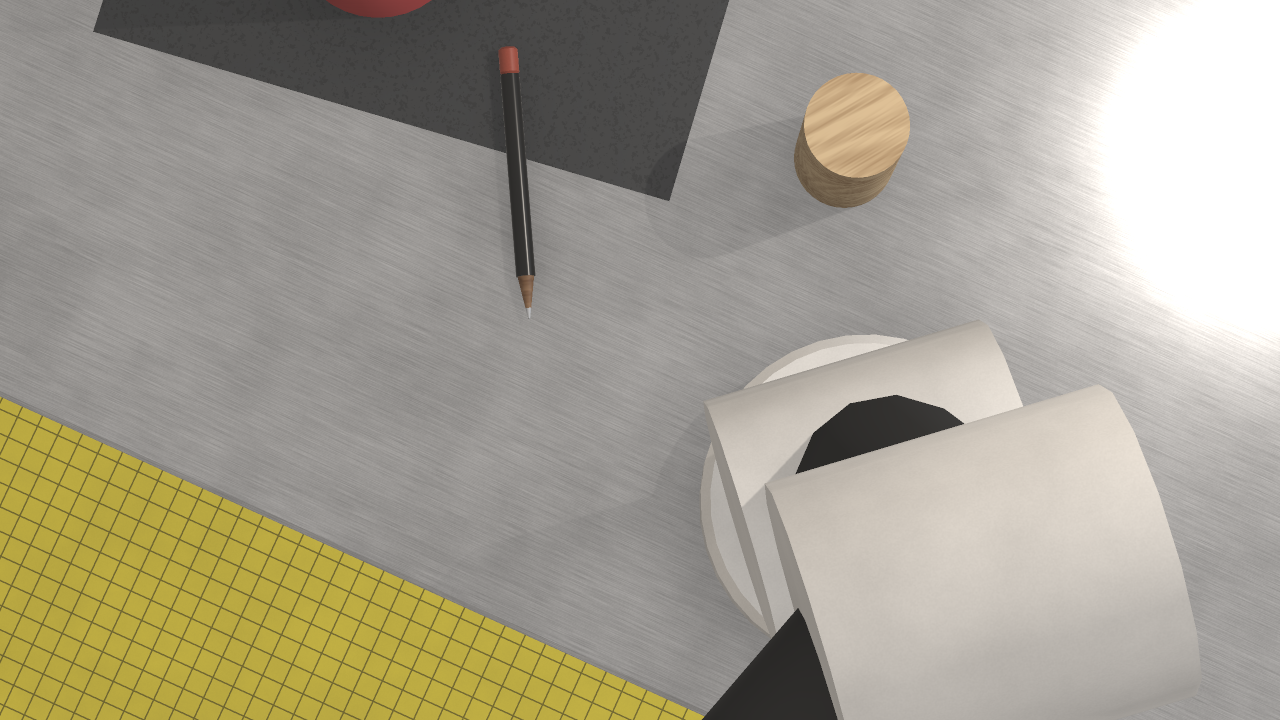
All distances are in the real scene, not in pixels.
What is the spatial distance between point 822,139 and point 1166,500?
8.86 inches

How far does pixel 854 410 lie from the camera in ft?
4.582

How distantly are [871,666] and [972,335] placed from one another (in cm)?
31.4

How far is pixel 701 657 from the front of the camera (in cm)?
155.9

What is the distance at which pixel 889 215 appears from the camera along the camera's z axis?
157.8 cm

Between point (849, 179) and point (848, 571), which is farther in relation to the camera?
point (849, 179)

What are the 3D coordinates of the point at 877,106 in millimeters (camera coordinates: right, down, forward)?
(96, -103, 1493)

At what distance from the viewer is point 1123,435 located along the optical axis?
1163 millimetres

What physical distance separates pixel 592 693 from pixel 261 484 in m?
0.720

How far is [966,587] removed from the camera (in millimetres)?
1148

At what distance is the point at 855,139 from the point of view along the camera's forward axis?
149.1 centimetres

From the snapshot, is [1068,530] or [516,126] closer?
[1068,530]

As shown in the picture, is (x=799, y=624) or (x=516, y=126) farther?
(x=516, y=126)

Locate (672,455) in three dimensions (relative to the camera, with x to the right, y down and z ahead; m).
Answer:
(0.014, 0.041, 1.568)

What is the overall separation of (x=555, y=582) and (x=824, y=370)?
0.599 ft

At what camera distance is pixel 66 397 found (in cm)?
156.9

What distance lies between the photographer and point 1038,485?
3.799ft
